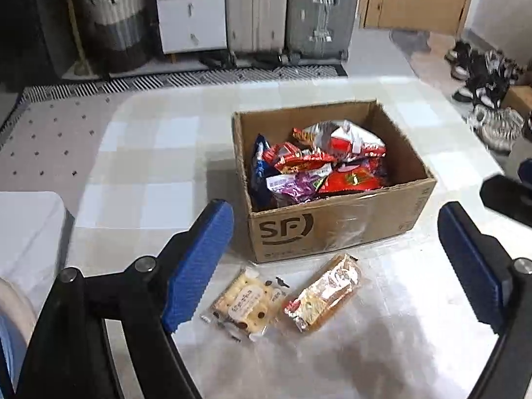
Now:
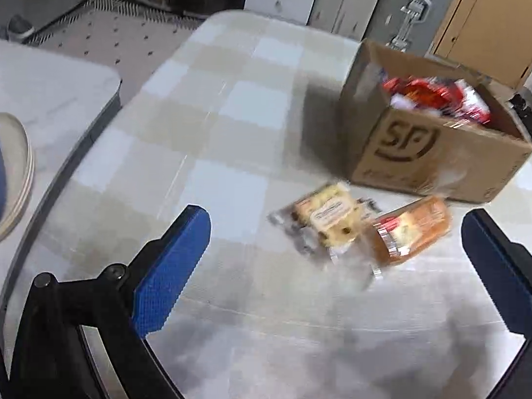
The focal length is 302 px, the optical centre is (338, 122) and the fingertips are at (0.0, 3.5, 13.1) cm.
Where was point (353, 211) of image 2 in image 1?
[264, 295]
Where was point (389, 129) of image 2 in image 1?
[262, 228]
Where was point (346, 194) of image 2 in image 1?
[254, 280]
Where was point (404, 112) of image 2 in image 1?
[266, 213]
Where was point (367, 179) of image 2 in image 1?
[271, 258]
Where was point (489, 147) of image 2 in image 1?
[377, 202]
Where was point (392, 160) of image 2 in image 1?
[282, 243]
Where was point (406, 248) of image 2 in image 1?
[315, 321]
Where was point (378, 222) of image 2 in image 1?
[283, 305]
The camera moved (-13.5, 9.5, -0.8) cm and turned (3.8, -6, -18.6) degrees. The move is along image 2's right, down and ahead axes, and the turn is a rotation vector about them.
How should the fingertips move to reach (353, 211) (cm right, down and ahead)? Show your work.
In image 1: (264, 295)
Lens distortion: too large to triangulate
Estimated depth ≈ 29.9 cm
Right of the camera ≈ 1.5 cm
Down from the camera ≈ 9.2 cm
From the fingertips = (right, down, depth) - fingertips = (1.5, 9.2, 29.9) - (0.0, 3.5, 13.1) = (1.5, 5.7, 16.8) cm
If I closed now, would that point be between the fingertips? no
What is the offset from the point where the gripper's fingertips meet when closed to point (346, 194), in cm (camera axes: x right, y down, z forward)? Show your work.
In image 1: (254, 280)
Lens distortion: too large to triangulate
Estimated depth ≈ 31.4 cm
Right of the camera ≈ 0.8 cm
Down from the camera ≈ 7.7 cm
From the fingertips = (right, down, depth) - fingertips = (0.8, 7.7, 31.4) - (0.0, 3.5, 13.1) = (0.8, 4.2, 18.3) cm
If I closed now, would that point be between the fingertips? no
